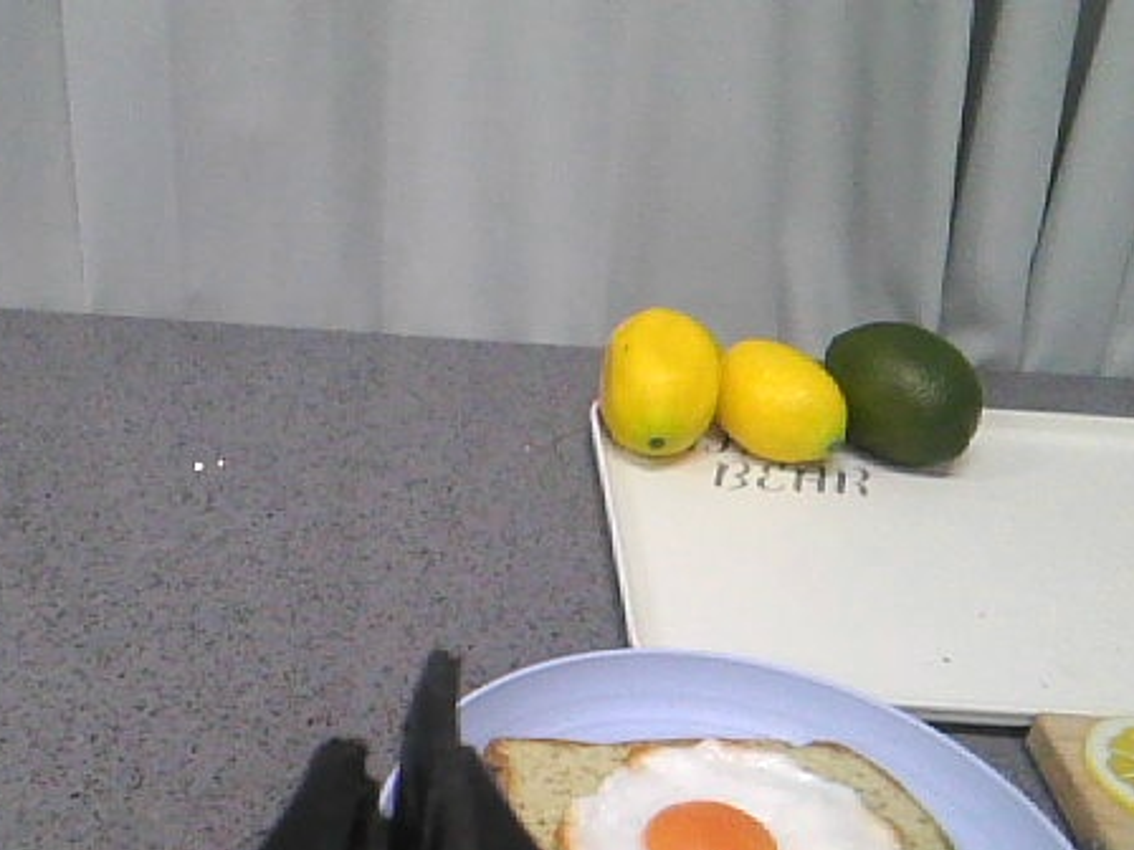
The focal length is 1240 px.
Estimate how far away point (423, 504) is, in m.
0.613
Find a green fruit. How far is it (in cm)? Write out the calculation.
Position in the image: (904, 378)
Endpoints: (888, 323), (928, 464)
Apparent span = sqrt((928 - 888)**2 + (464 - 323)**2) = 147 px
True span ~ 7.6 cm
Depth = focal length * true span / apparent span = 1240 * 7.6 / 147 = 64.1 cm
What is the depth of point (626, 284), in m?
0.760
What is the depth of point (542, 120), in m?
0.704
